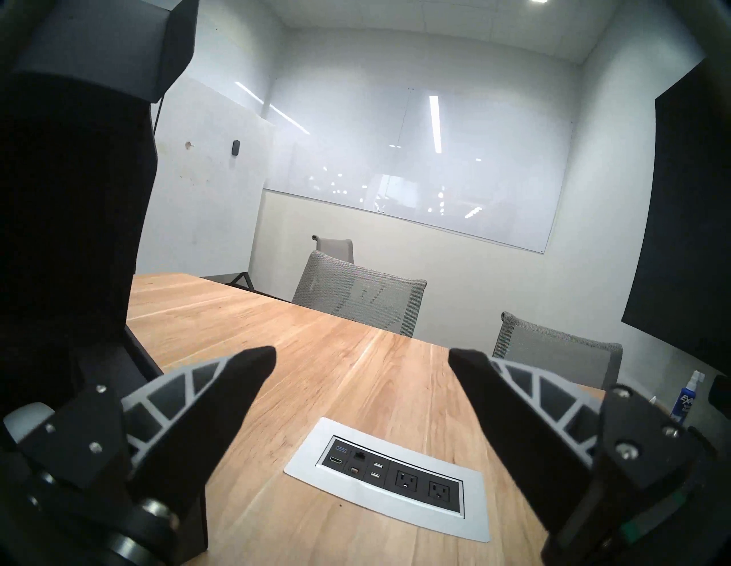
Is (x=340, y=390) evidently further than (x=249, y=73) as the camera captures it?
No

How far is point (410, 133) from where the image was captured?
245.6 cm

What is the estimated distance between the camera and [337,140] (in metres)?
2.643

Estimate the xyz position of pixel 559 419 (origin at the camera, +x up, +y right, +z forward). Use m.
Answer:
(-0.038, 0.052, 0.064)

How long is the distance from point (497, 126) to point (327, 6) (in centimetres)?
194.6

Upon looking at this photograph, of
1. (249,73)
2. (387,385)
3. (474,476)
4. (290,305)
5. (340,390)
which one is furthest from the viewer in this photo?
(249,73)

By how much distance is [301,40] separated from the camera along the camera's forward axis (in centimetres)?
265.4

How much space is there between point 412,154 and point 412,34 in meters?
1.222

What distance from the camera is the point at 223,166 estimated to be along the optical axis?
2.167 metres

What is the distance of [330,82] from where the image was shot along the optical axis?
8.566 feet

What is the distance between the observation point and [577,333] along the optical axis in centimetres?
145.8

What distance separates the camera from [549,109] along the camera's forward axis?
6.904 ft

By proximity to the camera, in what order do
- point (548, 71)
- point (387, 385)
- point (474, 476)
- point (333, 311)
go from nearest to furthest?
point (474, 476)
point (387, 385)
point (333, 311)
point (548, 71)

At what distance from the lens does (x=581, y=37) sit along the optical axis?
63.64 inches

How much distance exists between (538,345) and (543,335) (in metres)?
0.035

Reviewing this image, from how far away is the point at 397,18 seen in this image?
2211 millimetres

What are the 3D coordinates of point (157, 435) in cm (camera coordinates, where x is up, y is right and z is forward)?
(-3.6, -4.6, 5.4)

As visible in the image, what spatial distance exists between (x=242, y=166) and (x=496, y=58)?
8.183ft

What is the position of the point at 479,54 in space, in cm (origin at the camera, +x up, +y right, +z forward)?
(202.1, 107.3, 221.6)

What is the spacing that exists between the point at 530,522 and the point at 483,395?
0.365m

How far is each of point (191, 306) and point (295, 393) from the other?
42.9cm

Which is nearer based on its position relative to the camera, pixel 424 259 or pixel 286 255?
pixel 424 259
